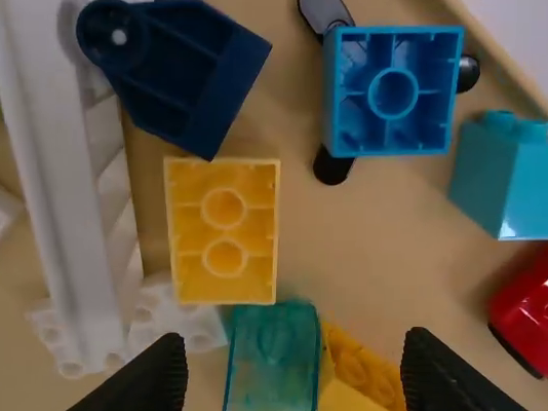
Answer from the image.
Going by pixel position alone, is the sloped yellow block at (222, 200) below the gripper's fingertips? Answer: no
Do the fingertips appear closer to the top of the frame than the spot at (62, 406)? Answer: yes
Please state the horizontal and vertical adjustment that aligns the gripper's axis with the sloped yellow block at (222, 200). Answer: left by 0.9 inches, up by 0.9 inches
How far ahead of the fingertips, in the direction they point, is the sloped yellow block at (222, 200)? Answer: about 1.5 inches
